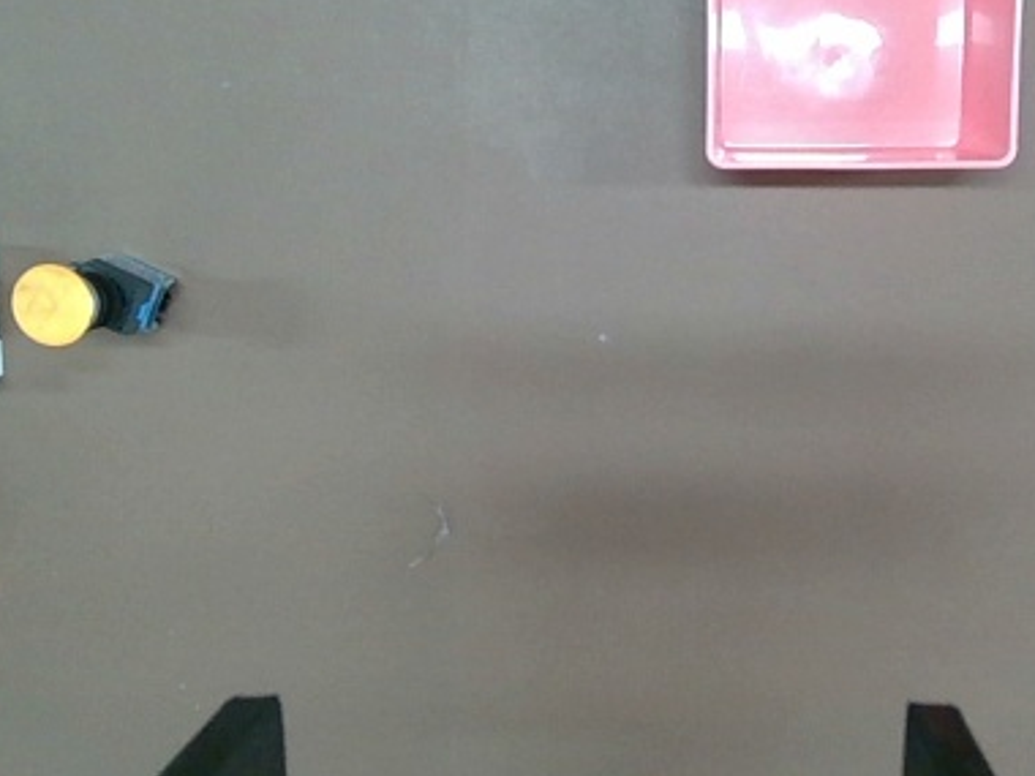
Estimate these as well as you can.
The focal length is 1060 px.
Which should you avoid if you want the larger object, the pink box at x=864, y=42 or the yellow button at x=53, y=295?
the yellow button
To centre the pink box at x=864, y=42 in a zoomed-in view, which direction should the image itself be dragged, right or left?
left
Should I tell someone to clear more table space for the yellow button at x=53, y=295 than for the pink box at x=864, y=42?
no
